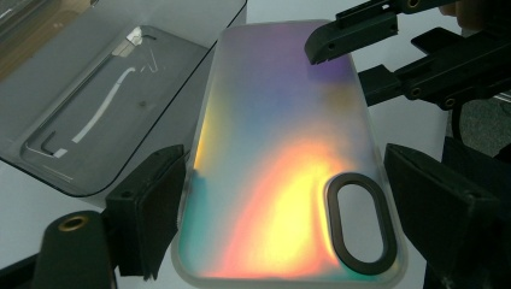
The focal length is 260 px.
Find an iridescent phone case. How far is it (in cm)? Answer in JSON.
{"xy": [289, 213], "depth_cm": 8.1}
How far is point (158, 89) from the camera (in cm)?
31.3
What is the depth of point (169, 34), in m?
0.352
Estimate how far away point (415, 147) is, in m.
0.295
